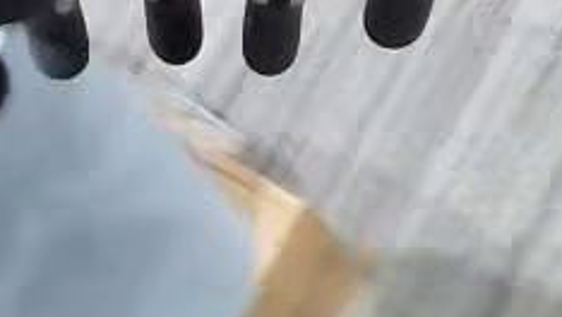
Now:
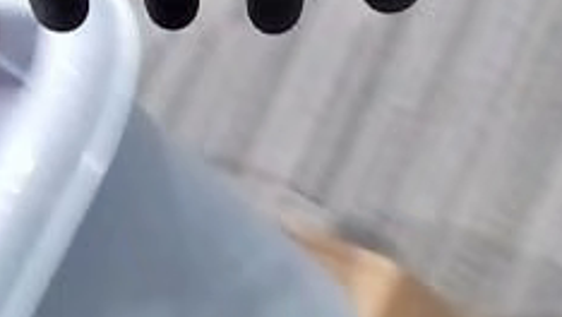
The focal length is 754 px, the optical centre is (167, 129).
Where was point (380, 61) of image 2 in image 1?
out of view
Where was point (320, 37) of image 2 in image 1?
out of view
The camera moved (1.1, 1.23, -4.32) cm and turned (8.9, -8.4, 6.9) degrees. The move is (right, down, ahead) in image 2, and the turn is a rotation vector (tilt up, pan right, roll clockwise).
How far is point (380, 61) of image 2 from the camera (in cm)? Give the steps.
In image 1: out of view, so can't triangulate
Depth ≈ 69.1 cm
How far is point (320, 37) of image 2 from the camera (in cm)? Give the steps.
In image 1: out of view, so can't triangulate
Depth ≈ 74.2 cm
